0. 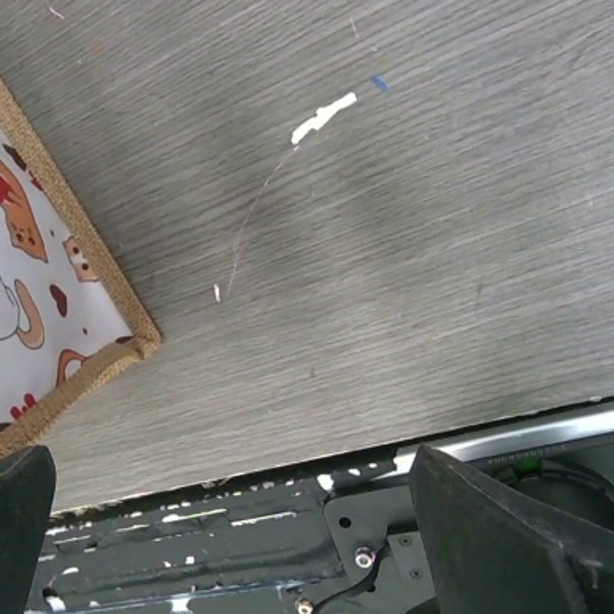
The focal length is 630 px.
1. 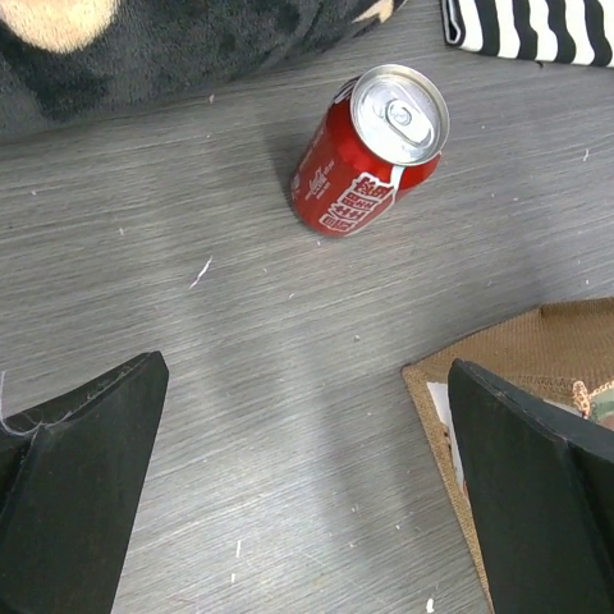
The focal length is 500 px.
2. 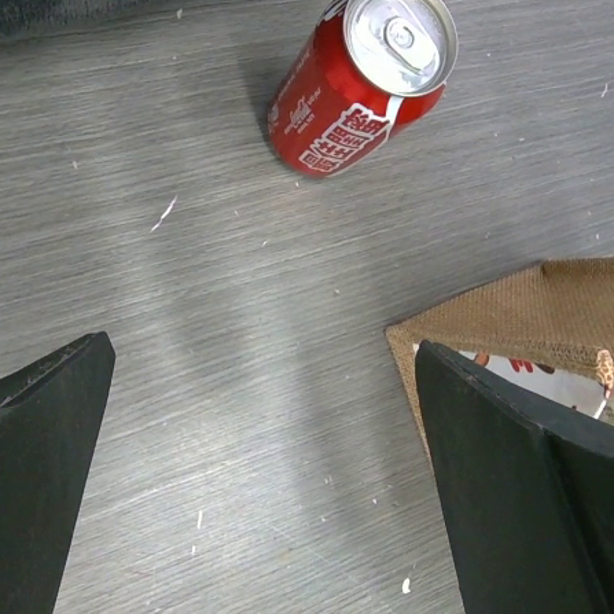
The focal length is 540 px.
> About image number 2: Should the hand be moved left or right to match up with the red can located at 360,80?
right
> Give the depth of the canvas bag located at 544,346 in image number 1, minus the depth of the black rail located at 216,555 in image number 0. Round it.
-5 cm
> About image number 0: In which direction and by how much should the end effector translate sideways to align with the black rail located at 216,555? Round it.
left 1 cm
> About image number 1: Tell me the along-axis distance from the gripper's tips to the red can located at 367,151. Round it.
~13 cm
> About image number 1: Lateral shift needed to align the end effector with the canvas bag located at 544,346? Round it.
right 15 cm
